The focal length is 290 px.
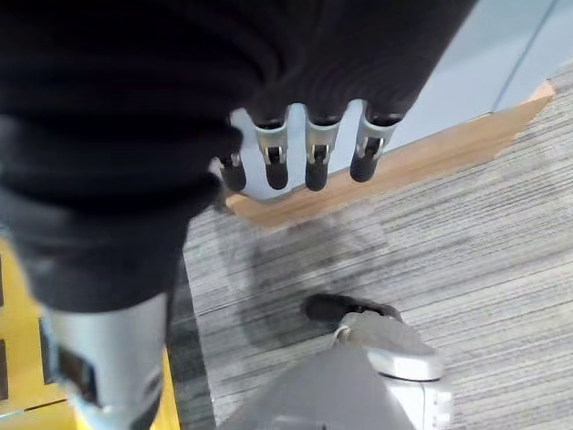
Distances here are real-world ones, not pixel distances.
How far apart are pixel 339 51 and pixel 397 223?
523 millimetres

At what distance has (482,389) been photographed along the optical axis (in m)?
0.482

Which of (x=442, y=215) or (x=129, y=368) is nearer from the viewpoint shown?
(x=129, y=368)

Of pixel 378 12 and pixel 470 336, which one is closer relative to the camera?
pixel 378 12

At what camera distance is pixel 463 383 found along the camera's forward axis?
1.602 feet

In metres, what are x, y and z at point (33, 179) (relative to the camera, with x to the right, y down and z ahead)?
(-0.041, -0.006, 0.046)

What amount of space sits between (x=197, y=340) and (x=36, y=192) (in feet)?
2.058

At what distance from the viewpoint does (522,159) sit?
55.3cm

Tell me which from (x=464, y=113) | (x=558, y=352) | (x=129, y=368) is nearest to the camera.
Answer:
(x=129, y=368)

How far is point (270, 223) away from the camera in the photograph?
22.94 inches

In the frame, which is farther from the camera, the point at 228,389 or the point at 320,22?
the point at 228,389

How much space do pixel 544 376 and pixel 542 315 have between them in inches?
3.83

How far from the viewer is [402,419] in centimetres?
16.5

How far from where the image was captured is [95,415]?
0.068m

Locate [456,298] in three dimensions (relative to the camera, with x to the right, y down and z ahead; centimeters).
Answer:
(29.8, 14.7, 51.6)

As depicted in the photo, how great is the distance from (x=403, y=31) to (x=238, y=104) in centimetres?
4.6

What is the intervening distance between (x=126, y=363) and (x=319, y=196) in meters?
0.466

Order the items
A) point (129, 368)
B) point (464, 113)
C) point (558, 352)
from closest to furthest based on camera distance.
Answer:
1. point (129, 368)
2. point (464, 113)
3. point (558, 352)

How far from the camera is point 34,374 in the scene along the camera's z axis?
419 millimetres

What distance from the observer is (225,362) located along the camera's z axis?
57.1 centimetres

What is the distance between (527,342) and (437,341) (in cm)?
13.9

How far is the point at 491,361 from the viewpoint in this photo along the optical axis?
488 millimetres

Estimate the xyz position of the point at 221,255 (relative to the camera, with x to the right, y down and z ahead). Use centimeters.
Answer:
(-14.3, 8.9, 62.1)
